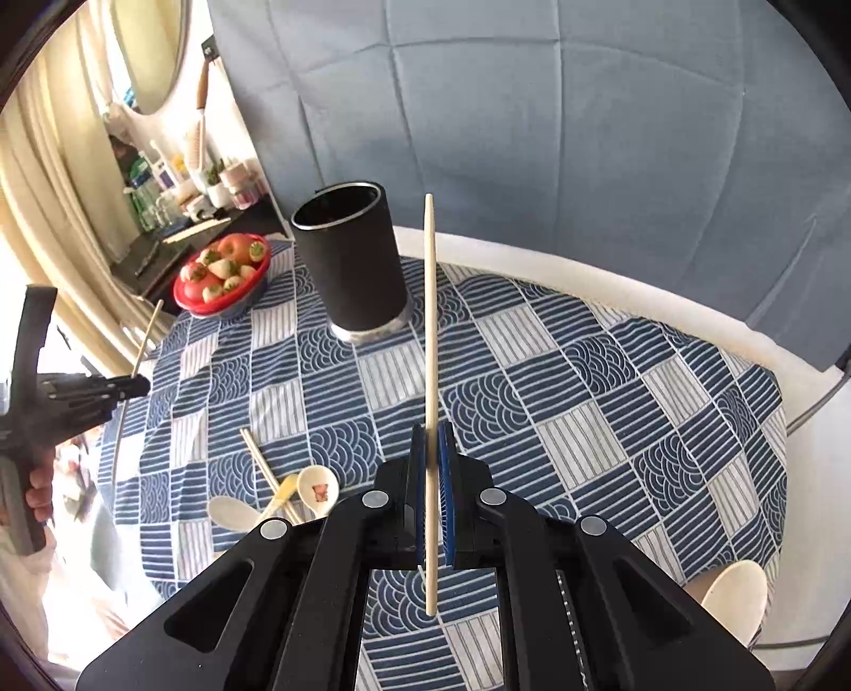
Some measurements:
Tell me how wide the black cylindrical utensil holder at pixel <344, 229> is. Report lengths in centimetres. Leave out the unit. 9.7
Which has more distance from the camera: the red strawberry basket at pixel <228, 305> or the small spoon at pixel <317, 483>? red strawberry basket
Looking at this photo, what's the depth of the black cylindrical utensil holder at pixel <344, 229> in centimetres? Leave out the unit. 28.0
